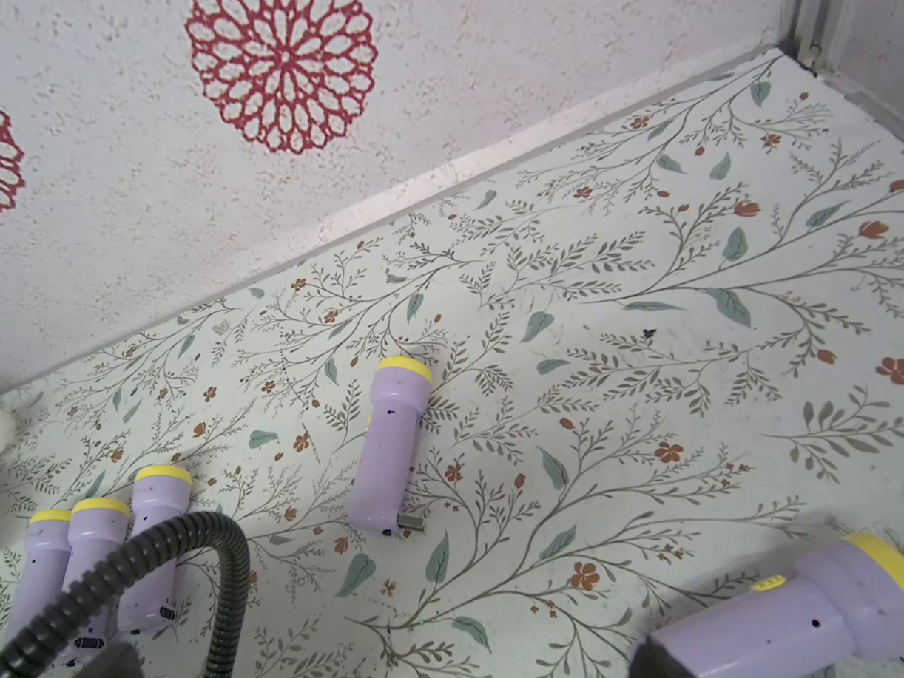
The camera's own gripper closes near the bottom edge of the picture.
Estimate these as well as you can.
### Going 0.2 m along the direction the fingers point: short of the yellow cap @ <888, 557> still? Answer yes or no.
no

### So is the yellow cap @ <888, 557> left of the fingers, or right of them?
right

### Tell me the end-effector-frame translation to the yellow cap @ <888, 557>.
right by 0.215 m; down by 0.067 m; forward by 0.101 m

